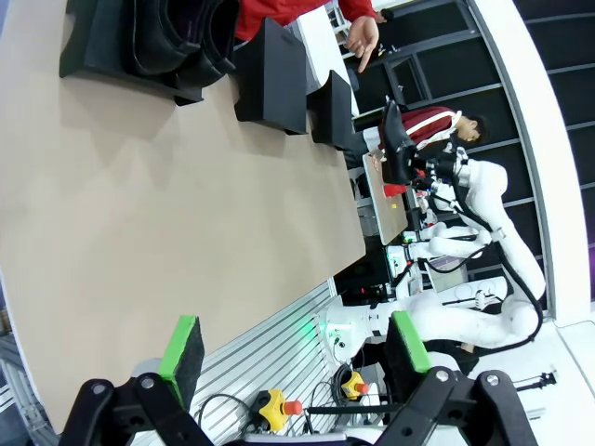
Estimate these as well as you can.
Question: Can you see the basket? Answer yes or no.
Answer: no

